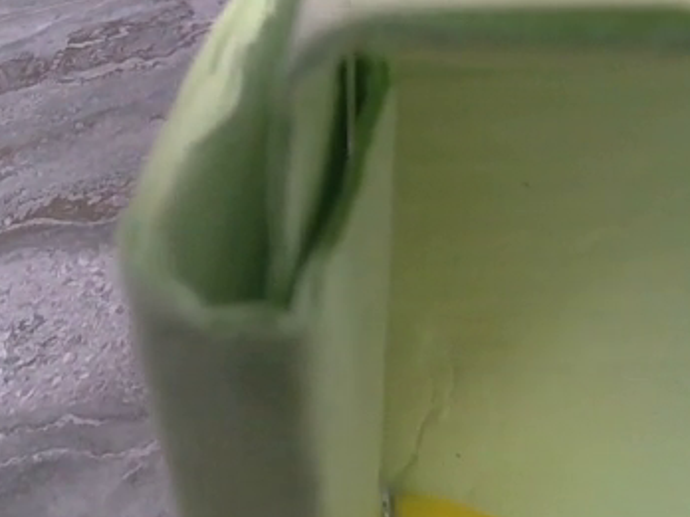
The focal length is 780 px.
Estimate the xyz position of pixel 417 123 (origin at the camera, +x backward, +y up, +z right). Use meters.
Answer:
(-0.061, 0.011, 0.006)

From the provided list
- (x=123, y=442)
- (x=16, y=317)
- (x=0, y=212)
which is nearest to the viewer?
(x=123, y=442)

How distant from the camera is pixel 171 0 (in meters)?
0.32

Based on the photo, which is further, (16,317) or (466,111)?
(16,317)

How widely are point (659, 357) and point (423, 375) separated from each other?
23mm

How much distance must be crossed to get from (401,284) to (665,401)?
0.103ft

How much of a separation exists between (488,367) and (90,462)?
0.316 feet

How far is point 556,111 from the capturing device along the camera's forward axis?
60 millimetres

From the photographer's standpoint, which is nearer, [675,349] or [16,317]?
[675,349]

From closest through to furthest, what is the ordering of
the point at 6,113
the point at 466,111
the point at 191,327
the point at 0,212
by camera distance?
the point at 191,327 < the point at 466,111 < the point at 0,212 < the point at 6,113

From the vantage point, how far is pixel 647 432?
0.267ft

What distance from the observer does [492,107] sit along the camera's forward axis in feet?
0.20

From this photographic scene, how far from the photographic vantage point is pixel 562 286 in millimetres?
70

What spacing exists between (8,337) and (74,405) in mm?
28

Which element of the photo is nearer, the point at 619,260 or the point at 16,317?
the point at 619,260

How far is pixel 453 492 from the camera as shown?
8.6 centimetres

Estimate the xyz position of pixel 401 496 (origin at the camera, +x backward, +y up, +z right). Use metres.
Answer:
(-0.088, -0.027, 0.006)

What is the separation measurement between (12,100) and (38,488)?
15.9 centimetres

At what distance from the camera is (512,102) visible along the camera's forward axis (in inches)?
2.36

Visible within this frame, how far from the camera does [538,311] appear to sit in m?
0.07

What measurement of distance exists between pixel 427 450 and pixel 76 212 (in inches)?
5.92

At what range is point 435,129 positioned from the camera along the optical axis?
61mm

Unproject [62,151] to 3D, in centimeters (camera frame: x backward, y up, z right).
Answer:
(-23.0, 3.2, -8.4)
